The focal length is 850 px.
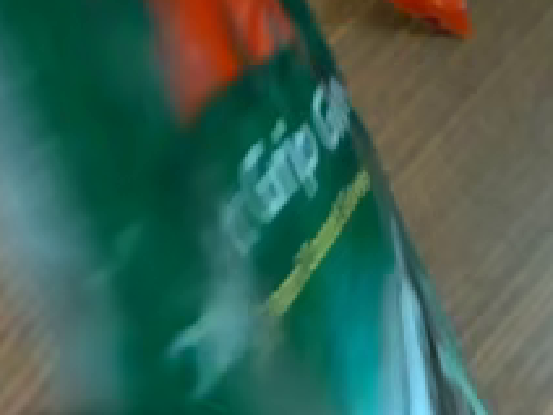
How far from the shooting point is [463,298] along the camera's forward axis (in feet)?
0.79

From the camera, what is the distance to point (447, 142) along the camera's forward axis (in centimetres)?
24.5

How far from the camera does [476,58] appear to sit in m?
0.25

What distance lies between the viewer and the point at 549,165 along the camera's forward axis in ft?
0.81

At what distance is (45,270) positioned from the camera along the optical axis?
0.758 feet

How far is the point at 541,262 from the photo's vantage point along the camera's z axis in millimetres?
244

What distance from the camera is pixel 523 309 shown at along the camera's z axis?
24.2 cm
